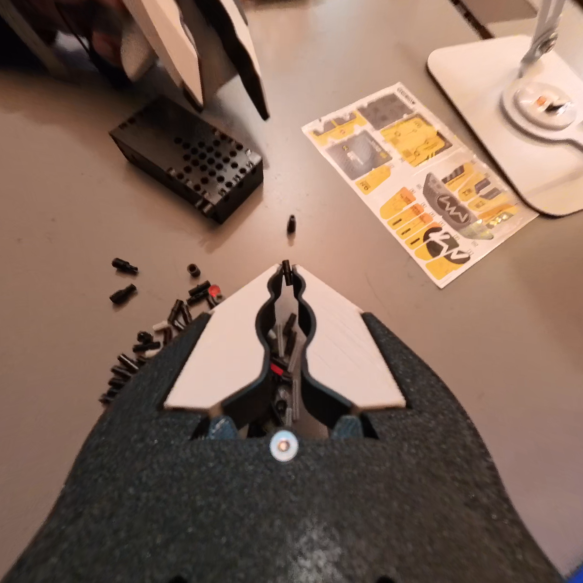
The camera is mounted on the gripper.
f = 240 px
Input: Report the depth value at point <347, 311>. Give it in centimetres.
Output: around 9.7 cm
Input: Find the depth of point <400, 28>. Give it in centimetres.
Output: around 29.2 cm
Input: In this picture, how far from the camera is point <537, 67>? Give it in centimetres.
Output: around 27.6 cm
